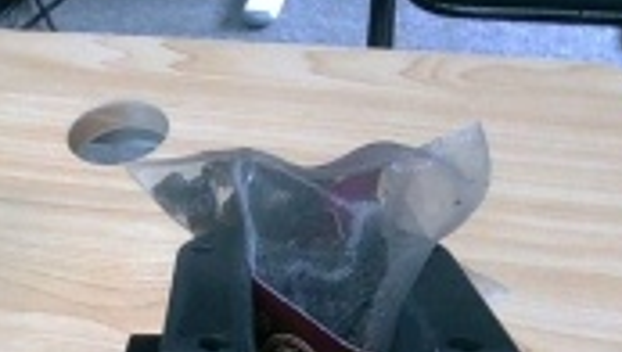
The scene depth at the point at (x=271, y=30) is 156.3 cm.
Of the two, the point at (x=188, y=80) and the point at (x=562, y=285), the one nearest the camera is the point at (x=562, y=285).
Of the point at (x=526, y=281) and the point at (x=73, y=41), the lower depth value goes to the point at (x=526, y=281).
